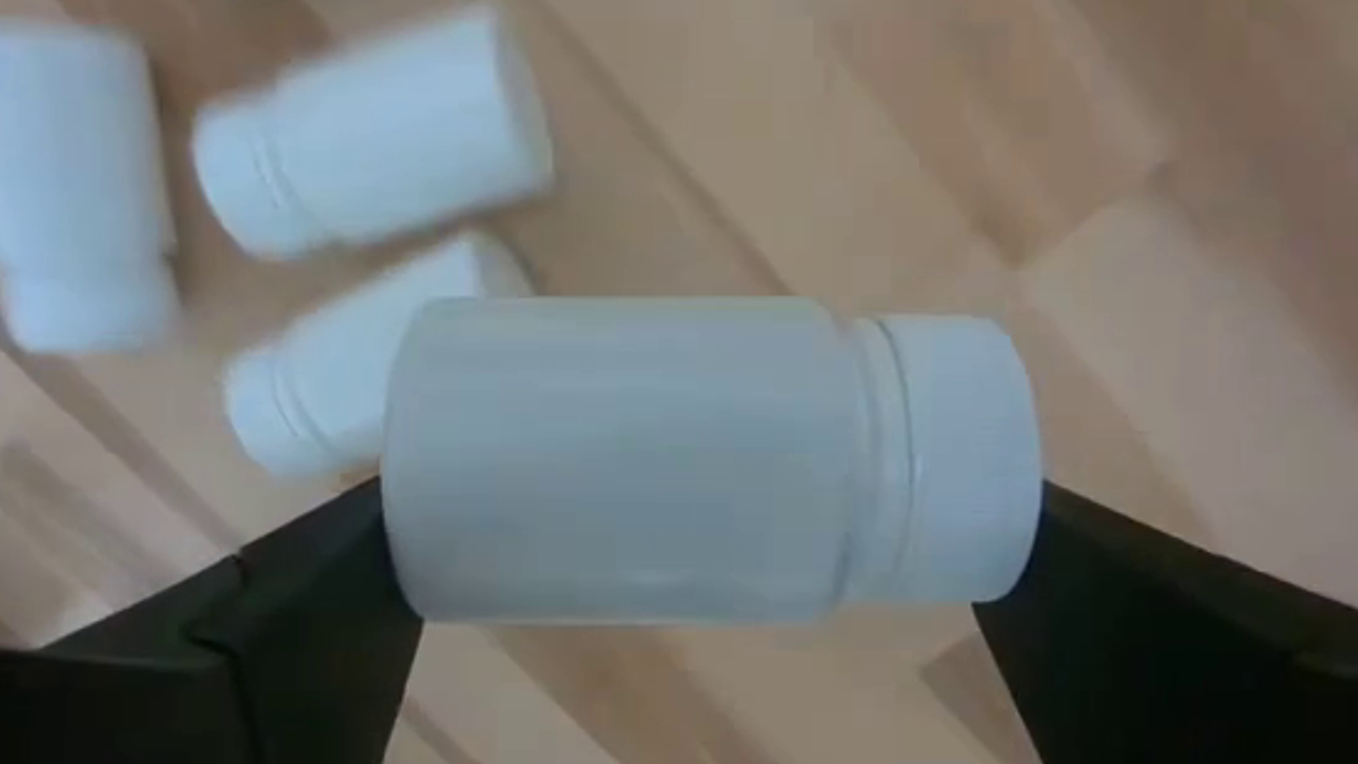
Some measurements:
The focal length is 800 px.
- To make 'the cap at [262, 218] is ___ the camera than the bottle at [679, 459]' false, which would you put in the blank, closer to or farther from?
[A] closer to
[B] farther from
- [A]
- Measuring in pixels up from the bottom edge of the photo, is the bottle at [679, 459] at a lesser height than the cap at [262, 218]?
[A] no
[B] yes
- [B]
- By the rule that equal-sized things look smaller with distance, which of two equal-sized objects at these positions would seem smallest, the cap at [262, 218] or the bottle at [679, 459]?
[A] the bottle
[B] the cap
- [B]
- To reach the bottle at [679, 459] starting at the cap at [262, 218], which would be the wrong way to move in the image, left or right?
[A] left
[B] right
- [A]
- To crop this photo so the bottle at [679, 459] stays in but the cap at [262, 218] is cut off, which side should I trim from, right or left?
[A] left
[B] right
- [A]
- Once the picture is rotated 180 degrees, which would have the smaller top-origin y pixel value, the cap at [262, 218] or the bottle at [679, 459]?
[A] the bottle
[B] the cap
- [A]
